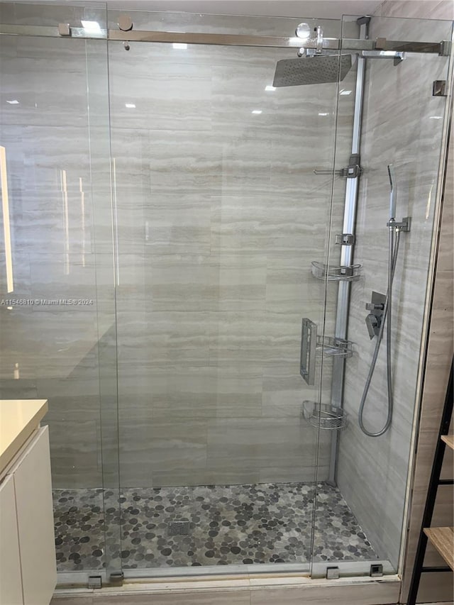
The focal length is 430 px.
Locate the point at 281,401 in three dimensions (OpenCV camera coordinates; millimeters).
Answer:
(293, 530, 2275)

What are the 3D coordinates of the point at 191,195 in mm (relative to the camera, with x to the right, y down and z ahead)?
(-175, -524, 2084)

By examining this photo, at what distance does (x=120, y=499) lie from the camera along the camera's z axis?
2057mm

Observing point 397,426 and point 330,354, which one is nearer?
point 397,426

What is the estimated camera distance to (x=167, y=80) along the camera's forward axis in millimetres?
1984

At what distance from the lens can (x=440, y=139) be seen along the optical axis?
158cm

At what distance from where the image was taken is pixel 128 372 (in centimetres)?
219

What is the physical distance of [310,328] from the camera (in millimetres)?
2186

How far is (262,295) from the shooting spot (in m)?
2.21

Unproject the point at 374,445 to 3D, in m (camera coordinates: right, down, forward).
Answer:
(0.70, 0.68, 2.02)

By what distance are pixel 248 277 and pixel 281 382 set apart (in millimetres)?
586

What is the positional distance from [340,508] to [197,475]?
75cm

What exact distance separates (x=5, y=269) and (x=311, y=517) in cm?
186

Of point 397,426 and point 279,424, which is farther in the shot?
point 279,424

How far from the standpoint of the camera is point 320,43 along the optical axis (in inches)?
66.5

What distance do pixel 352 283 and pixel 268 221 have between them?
1.73ft

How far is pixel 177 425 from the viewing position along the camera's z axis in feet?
7.42

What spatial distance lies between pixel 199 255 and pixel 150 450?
106 cm

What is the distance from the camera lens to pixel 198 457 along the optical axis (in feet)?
7.49

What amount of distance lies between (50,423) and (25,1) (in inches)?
71.3
